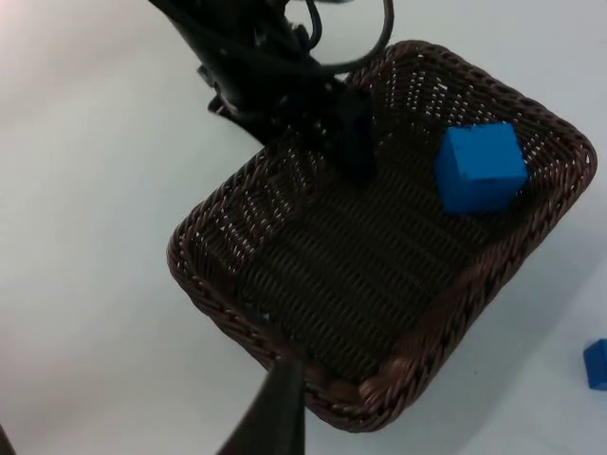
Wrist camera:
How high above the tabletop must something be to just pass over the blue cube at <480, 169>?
It reaches 2.8 in.

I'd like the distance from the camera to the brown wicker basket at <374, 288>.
It's roughly 17.3 in from the lens.

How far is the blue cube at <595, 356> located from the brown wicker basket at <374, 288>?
The distance is about 6.3 in.

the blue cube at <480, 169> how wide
2.8 in

